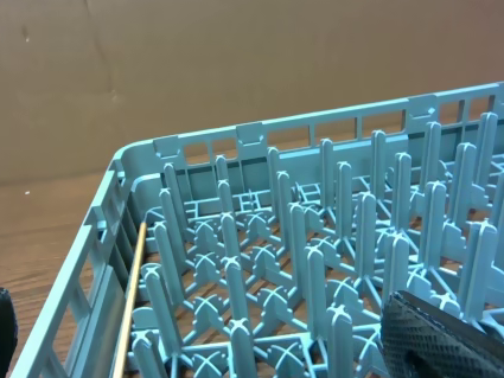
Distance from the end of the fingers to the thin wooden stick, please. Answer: 229 mm
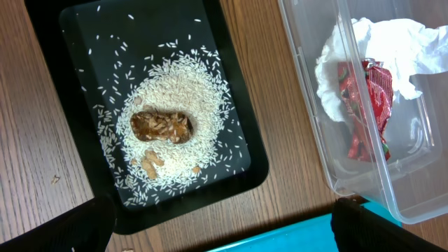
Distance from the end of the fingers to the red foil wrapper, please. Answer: 261 mm
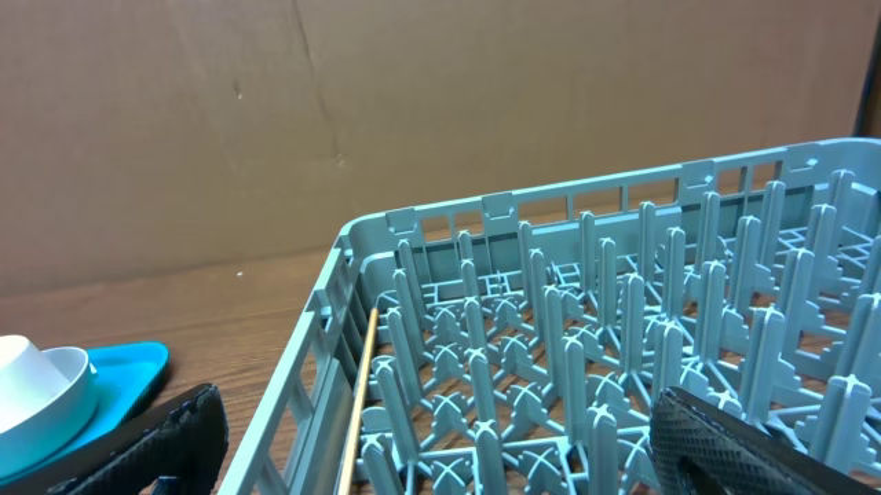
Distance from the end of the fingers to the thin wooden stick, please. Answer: 228 mm
